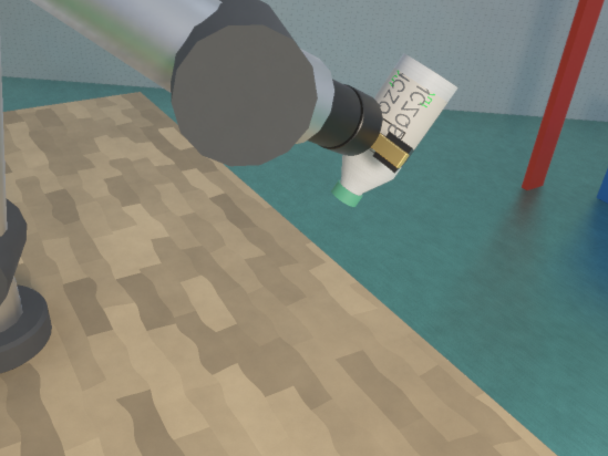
is the bottle near <403, 116> closer than 90 centimeters to the camera
a) Yes b) No
Answer:
a
is the surface at <0, 283> closer than 30 centimeters to the camera
a) No b) Yes
Answer:
a
is the surface at <164, 208> closer than 60 centimeters to the camera
a) Yes b) No
Answer:
b
